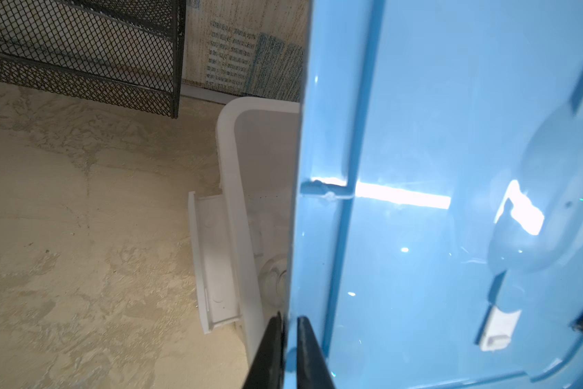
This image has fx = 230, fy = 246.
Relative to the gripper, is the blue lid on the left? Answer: no
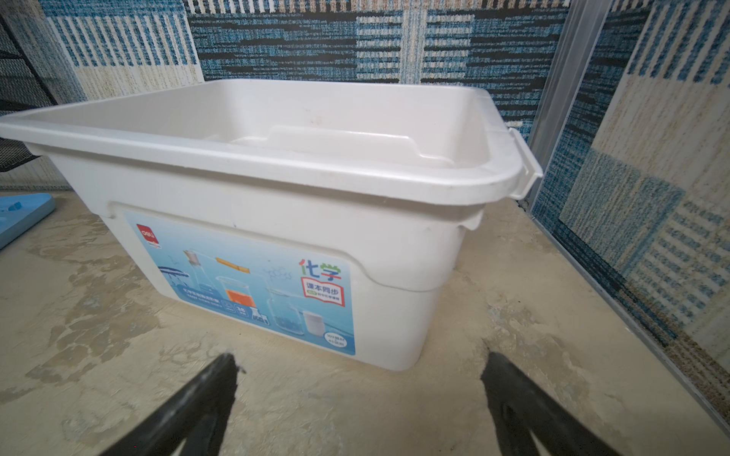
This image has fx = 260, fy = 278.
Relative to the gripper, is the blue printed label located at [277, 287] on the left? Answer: yes
